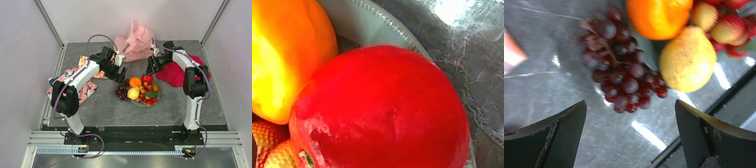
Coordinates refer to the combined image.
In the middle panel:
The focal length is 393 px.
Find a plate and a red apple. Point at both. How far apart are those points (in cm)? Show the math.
Plate: at (382, 21), depth ~ 20.7 cm
Red apple: at (387, 119), depth ~ 15.0 cm
Offset in the image plane ~ 4.7 cm
Depth offset = 20.7 - 15.0 = 5.7 cm
Straight-line distance = sqrt(offset in the image plane**2 + depth offset**2) = sqrt(4.7**2 + 5.7**2) = 7.4 cm
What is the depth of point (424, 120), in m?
0.152
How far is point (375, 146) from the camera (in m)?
0.150
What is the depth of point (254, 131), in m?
0.228
